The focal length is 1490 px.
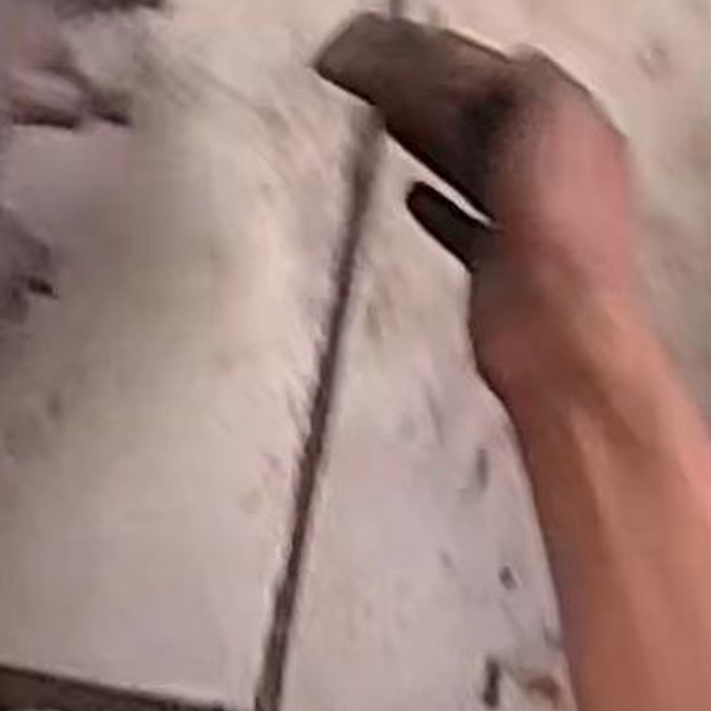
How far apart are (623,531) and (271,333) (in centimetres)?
23.8

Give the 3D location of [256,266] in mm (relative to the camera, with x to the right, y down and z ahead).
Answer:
(-41, -37, 625)

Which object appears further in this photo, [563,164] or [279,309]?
[279,309]

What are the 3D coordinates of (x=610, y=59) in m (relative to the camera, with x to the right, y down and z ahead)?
(0.107, -0.125, 0.628)

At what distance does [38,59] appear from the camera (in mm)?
496

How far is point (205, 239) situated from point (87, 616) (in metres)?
0.162

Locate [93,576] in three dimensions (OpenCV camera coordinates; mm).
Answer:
(-108, 90, 616)

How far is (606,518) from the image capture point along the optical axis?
1.387ft

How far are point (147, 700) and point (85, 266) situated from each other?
0.179 m

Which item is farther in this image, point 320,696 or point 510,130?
point 320,696

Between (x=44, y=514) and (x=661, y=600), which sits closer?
(x=661, y=600)

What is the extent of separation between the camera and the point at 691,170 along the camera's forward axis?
0.622 metres

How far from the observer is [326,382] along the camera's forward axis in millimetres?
621

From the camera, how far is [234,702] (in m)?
0.612

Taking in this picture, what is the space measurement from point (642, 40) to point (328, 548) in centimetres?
24.9

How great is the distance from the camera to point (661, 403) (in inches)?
16.76

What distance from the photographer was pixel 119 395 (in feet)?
2.032

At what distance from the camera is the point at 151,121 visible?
629mm

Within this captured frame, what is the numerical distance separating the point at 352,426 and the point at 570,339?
0.645ft

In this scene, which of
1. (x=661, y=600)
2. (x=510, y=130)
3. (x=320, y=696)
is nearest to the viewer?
(x=661, y=600)

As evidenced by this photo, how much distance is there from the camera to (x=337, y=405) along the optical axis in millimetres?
621

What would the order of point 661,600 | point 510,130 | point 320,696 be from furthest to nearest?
point 320,696, point 510,130, point 661,600

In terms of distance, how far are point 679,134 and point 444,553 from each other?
198mm
